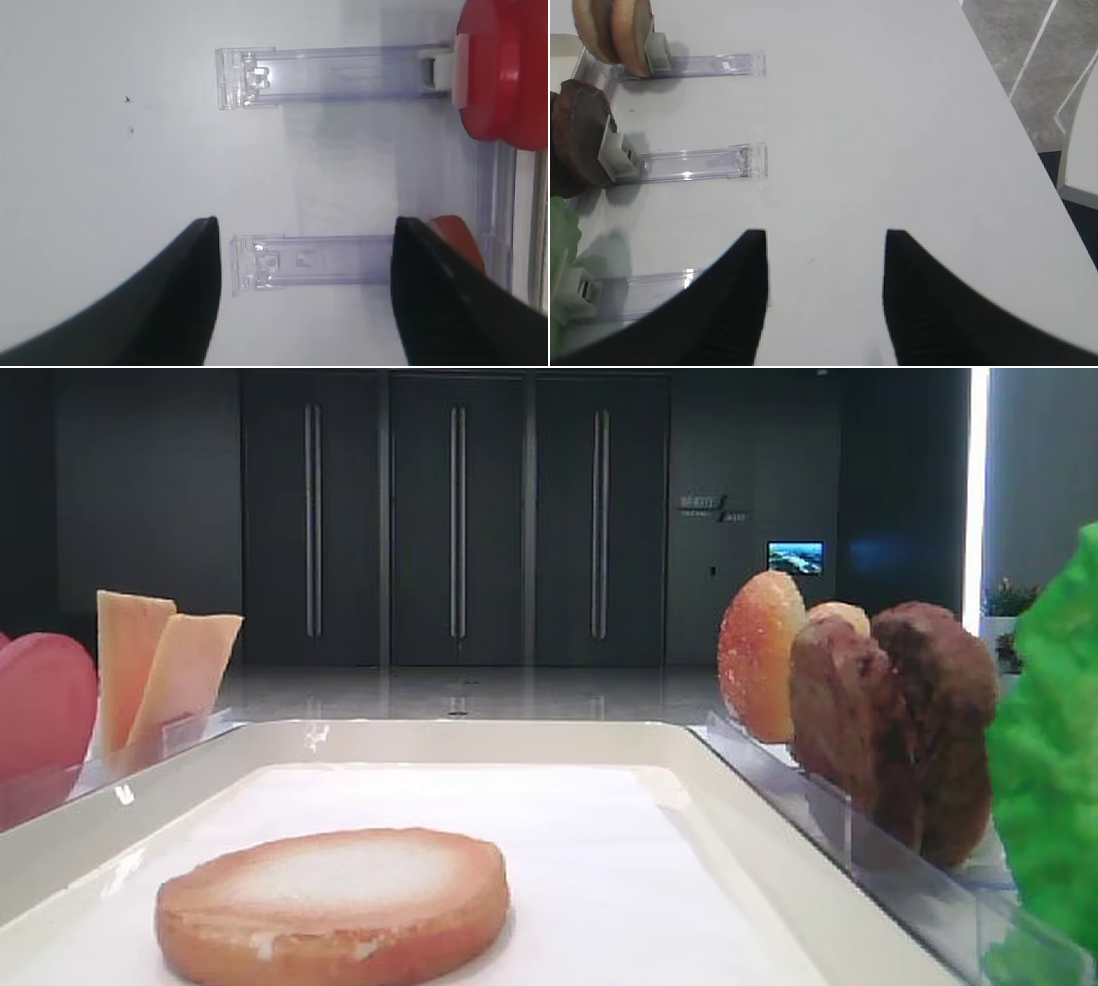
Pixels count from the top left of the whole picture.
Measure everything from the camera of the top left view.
sideways move to the orange cheese at [458, 239]: right: 8 centimetres
the orange cheese at [458, 239] depth along approach from the gripper tips: 10 centimetres
L/R of the red tomato slices at [523, 66] w.r.t. gripper: right
